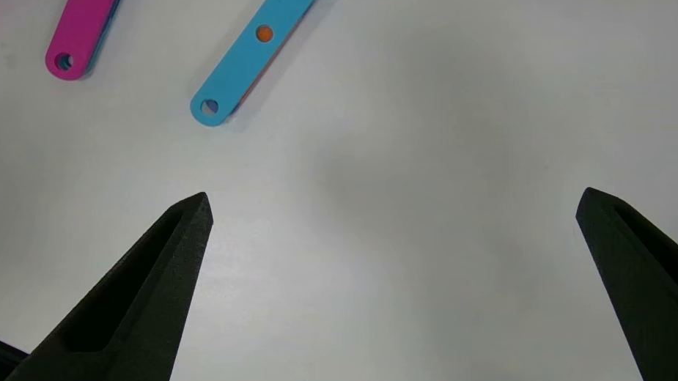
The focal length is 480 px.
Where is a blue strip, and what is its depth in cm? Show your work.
Position in the image: (245, 61)
Opposite edges: (248, 25), (279, 47)
Apparent size = √((279 - 248)² + (47 - 25)²) = 38 px
True size ≈ 2.0 cm
Distance = focal length · true size / apparent size = 480 · 2.0 / 38 = 25.3 cm
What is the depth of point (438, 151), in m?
0.285
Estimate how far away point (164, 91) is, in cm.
26.8
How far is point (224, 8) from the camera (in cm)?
26.6
